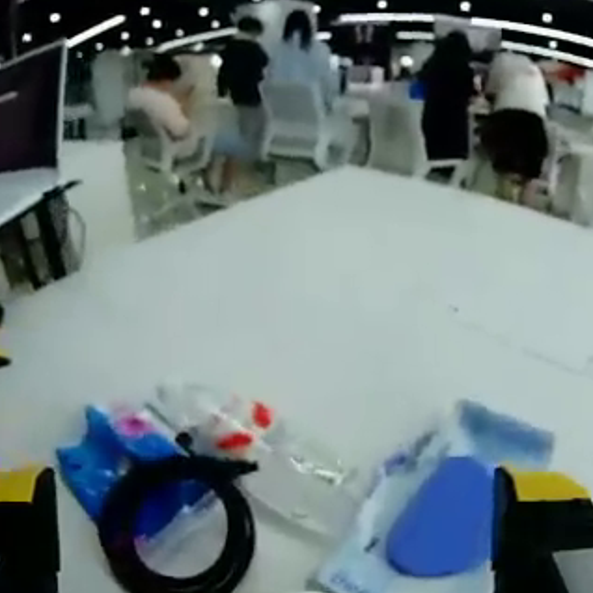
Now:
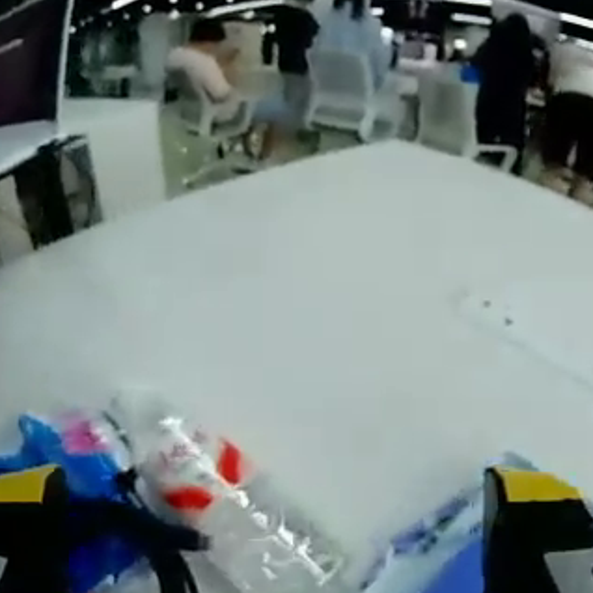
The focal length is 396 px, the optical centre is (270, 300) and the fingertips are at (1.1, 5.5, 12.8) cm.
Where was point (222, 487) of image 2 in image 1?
[260, 430]
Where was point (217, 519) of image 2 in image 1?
[257, 455]
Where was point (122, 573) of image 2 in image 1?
[192, 506]
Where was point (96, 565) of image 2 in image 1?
[166, 506]
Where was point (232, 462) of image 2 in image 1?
[262, 415]
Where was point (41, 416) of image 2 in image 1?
[102, 407]
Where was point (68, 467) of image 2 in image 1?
[126, 444]
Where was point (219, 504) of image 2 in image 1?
[257, 444]
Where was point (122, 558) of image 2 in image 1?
[195, 491]
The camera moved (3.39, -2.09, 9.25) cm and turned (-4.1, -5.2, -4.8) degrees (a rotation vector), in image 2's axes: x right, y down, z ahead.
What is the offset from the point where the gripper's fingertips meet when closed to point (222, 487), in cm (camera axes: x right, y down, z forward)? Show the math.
Match in image 1: (260, 430)
Lens distortion: too large to triangulate
Depth ~ 17.3 cm
Right of the camera ~ -2.3 cm
Down from the camera ~ 8.9 cm
Offset = (right, down, depth) - fingertips = (-2.3, 8.9, 17.3) - (1.1, 5.5, 12.8) = (-3.4, 3.4, 4.5) cm
Between the fingers? no
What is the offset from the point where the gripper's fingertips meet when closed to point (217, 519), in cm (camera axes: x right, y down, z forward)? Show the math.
Match in image 1: (257, 455)
Lens distortion: too large to triangulate
Depth ~ 16.1 cm
Right of the camera ~ -2.5 cm
Down from the camera ~ 10.1 cm
Offset = (right, down, depth) - fingertips = (-2.5, 10.1, 16.1) - (1.1, 5.5, 12.8) = (-3.6, 4.6, 3.3) cm
Between the fingers? no
